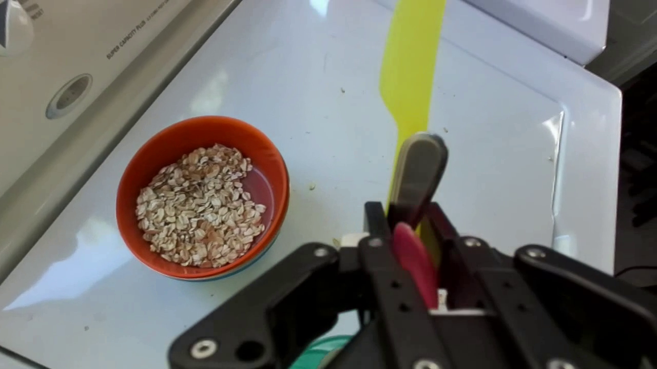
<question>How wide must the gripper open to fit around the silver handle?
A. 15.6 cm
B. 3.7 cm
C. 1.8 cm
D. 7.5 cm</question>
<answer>C</answer>
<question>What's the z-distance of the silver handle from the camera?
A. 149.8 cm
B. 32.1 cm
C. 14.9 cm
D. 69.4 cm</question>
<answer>C</answer>
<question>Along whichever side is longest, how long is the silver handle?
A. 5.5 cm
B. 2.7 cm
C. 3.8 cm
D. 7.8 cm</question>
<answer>C</answer>
